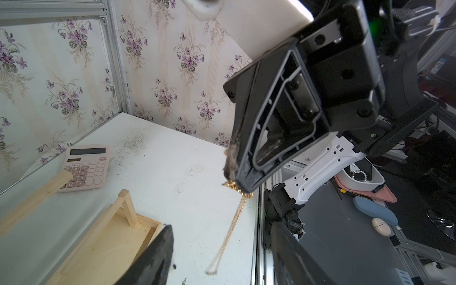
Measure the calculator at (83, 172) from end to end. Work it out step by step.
True size ≈ 15.1 cm
Edges: (83, 145), (83, 190)
Size in pixels = 190 - 145 = 45 px
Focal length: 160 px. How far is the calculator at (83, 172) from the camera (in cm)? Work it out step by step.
Depth = focal length · true size / size in pixels = 160 · 15.1 / 45 = 53.7 cm
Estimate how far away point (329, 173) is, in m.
0.399
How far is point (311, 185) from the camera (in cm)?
42.3
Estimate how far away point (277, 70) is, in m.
0.093
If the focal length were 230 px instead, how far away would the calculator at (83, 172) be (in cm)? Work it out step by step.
Depth = focal length · true size / size in pixels = 230 · 15.1 / 45 = 77.2 cm
